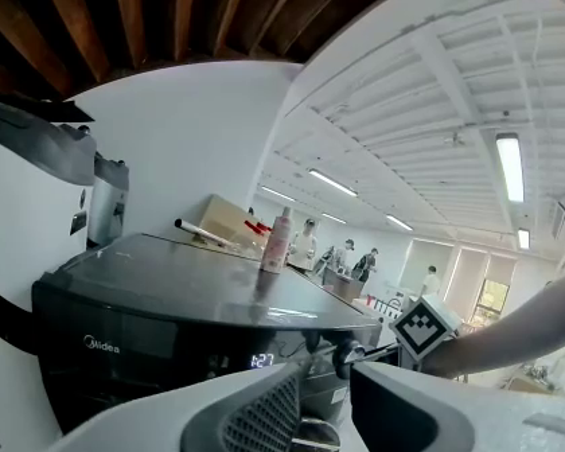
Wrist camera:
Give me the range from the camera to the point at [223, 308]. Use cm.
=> Depth: 27.9 centimetres.
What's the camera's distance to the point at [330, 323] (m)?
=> About 0.317 metres from the camera.
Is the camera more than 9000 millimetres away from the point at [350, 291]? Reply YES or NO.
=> NO.
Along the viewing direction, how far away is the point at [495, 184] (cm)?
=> Somewhere near 168.2 centimetres.
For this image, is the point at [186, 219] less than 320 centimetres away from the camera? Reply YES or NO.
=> YES.
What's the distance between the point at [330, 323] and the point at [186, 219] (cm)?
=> About 151.1 centimetres.
